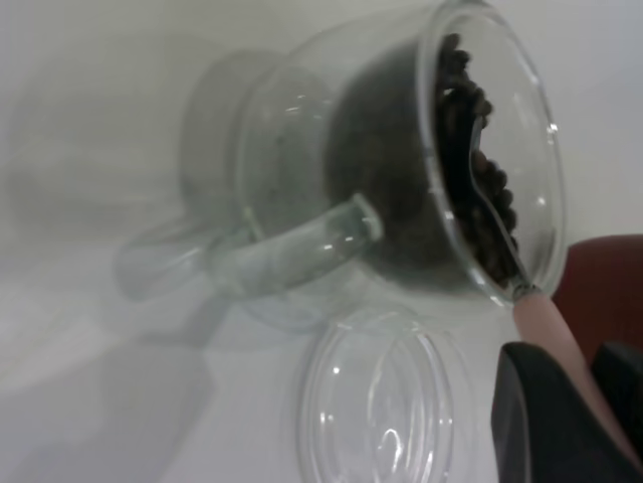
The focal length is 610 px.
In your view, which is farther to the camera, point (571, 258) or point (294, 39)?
point (571, 258)

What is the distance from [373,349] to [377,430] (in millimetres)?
31

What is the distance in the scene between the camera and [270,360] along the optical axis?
0.657 feet

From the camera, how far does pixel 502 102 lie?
0.203 meters

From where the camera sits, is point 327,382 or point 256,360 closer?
point 256,360

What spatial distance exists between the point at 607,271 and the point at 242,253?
0.239m

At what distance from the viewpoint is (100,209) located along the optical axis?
16.1cm

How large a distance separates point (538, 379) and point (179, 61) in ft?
0.469

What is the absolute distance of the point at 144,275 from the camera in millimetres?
168

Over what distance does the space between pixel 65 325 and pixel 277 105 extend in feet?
0.347

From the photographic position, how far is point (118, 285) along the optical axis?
0.162 meters

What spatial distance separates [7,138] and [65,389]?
0.200ft

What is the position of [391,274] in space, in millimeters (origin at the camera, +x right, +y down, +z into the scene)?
(17, 7, 171)

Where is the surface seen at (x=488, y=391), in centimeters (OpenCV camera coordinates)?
(8.0, 7.2, 30.9)

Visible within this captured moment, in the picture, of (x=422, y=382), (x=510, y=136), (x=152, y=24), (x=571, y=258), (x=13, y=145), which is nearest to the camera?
(x=13, y=145)

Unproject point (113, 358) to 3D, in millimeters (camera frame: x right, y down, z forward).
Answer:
(-55, 28, 159)

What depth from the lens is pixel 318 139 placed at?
0.751 feet

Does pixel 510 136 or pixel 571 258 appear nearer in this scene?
pixel 510 136

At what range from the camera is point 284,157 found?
8.50 inches

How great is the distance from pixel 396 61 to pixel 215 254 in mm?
77

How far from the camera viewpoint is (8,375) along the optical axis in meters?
0.139

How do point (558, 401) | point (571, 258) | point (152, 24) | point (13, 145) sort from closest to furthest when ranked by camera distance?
point (558, 401), point (13, 145), point (152, 24), point (571, 258)

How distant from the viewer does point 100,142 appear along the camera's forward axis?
6.43 inches
